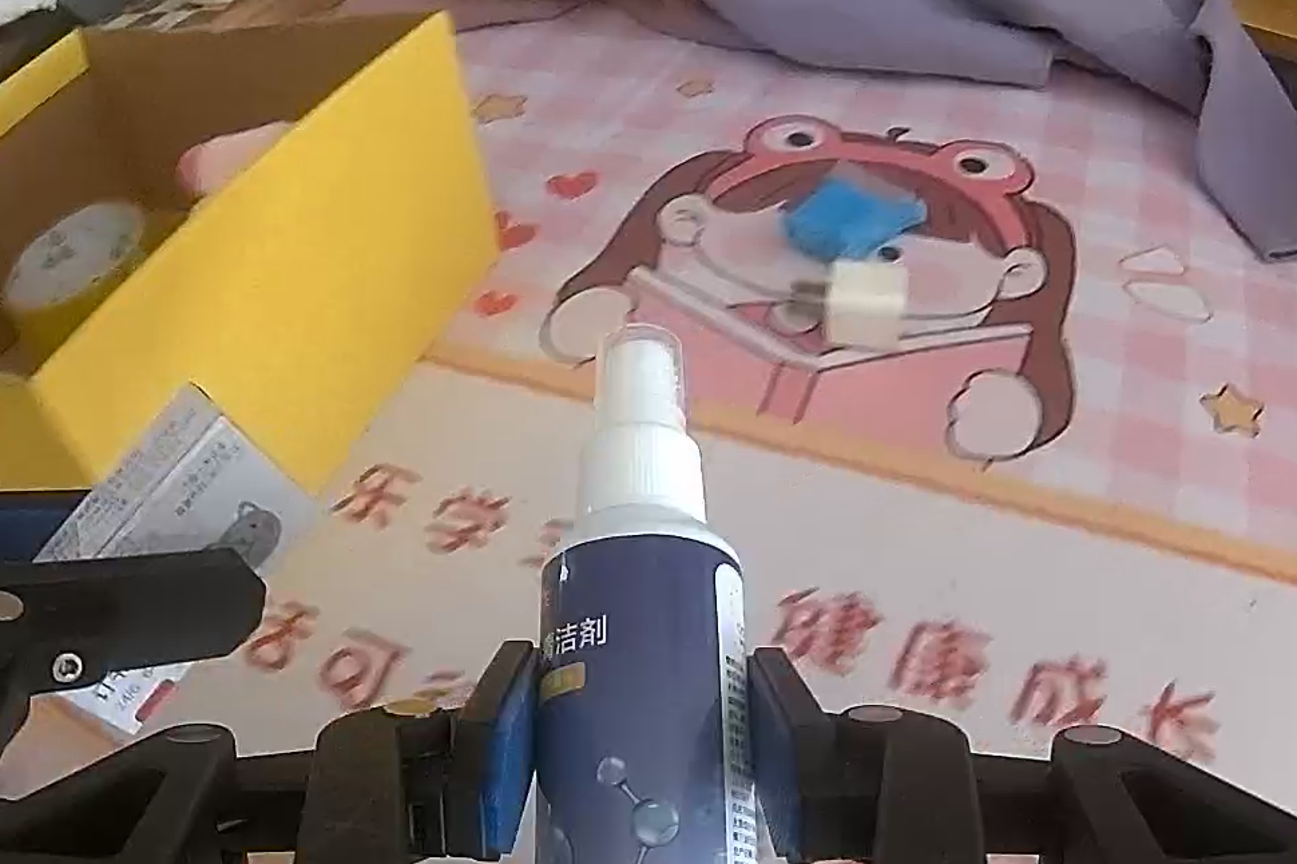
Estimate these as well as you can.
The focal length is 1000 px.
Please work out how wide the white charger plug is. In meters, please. approximately 0.032 meters
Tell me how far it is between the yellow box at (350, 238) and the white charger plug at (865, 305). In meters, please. approximately 0.187 meters
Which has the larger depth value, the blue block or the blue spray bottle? the blue block
